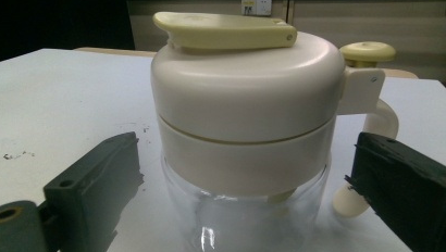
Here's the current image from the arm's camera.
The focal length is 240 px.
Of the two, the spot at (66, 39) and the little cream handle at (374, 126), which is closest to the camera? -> the little cream handle at (374, 126)
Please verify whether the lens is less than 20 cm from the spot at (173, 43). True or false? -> true
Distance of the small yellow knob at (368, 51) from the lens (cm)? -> 9.5 cm
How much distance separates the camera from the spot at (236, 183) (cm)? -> 8.8 cm
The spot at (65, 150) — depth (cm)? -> 23.2 cm
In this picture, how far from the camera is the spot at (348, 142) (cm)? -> 22.0 cm
